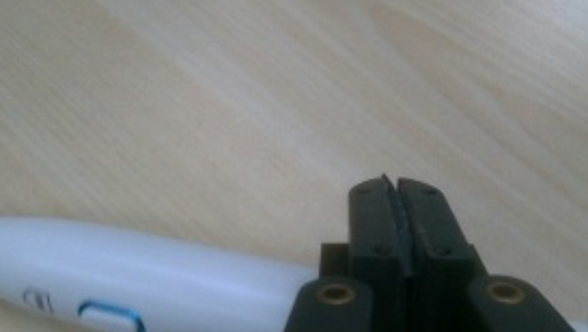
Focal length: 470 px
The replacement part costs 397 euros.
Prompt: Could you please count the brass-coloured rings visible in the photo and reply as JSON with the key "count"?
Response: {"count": 2}

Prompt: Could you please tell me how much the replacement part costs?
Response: The replacement part costs 397 euros.

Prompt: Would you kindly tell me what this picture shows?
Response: The picture shows a smooth white handle-like object with a blue-outlined button lying on a light wood-grain surface, with black gripper jaws in front of it.

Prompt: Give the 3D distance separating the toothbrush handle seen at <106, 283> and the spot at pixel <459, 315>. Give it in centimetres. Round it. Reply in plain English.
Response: Roughly 9 centimeters.

